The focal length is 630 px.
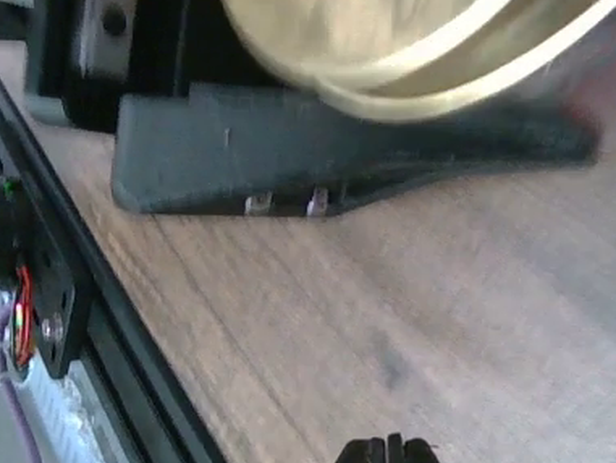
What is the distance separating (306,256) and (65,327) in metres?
0.195

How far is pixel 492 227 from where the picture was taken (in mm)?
141

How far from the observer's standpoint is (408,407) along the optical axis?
0.534 ft

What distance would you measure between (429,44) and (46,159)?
37.2 centimetres

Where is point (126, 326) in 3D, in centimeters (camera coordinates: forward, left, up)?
(30.3, 8.4, -4.4)

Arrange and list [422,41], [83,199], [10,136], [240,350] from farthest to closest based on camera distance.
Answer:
[10,136]
[83,199]
[240,350]
[422,41]

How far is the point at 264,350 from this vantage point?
8.49 inches

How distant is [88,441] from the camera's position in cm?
33.5

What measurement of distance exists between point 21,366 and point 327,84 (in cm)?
37.5

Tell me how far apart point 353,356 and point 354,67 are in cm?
11.9

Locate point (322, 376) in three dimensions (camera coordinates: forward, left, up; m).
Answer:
(0.191, -0.005, -0.044)

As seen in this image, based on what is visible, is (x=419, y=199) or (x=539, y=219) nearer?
(x=539, y=219)

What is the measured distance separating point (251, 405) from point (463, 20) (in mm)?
183

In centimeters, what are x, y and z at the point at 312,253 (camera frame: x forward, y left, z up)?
(19.4, -0.2, -0.7)

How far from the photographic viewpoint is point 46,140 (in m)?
0.396

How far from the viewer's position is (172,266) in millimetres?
268

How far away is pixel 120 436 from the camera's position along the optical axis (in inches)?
12.03

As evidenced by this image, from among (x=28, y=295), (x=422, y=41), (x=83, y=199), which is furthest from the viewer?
(x=28, y=295)

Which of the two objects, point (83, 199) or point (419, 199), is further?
point (83, 199)

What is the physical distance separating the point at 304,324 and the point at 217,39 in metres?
0.098

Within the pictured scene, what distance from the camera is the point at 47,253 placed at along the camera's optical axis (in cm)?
35.7

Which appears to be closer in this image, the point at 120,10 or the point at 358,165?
the point at 358,165

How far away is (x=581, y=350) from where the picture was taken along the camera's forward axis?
12.4 centimetres
